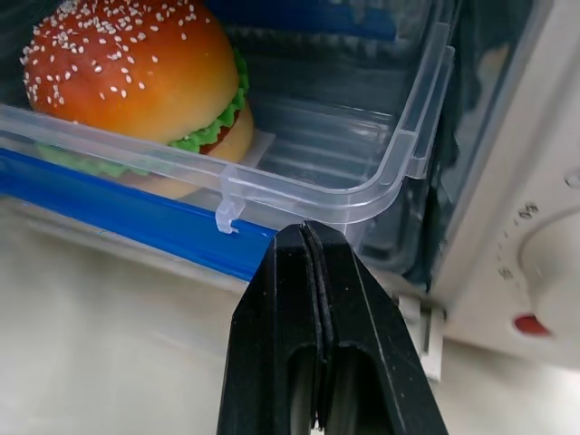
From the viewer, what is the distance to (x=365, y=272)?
2.79 inches

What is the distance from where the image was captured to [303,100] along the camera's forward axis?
24.3 centimetres

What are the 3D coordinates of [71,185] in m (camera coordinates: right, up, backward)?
(-0.087, 0.012, -0.146)

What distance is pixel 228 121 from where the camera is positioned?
0.18 m

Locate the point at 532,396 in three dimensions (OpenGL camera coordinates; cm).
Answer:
(10.2, -7.5, -14.5)

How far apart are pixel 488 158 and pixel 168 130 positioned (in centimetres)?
12.3

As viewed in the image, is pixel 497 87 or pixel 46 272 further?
pixel 46 272

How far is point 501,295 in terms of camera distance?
4.65 inches

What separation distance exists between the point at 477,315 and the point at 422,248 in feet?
0.13

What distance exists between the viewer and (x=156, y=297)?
19.2cm

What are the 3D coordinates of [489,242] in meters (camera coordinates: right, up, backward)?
(0.063, -0.008, -0.109)

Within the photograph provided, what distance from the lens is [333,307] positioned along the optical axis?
0.06 meters

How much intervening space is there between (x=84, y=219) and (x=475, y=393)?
18.4 centimetres

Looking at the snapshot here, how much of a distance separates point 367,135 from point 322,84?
0.05m

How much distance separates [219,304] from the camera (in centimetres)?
18.6

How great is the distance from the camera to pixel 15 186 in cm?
16.6

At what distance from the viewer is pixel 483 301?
4.86 inches

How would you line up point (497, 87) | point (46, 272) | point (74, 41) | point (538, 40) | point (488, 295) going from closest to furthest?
point (538, 40), point (497, 87), point (488, 295), point (74, 41), point (46, 272)

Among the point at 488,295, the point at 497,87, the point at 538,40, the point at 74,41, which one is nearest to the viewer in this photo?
the point at 538,40

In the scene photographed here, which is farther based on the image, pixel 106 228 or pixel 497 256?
pixel 106 228

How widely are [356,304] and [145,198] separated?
100 millimetres

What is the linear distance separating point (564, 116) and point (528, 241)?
38mm
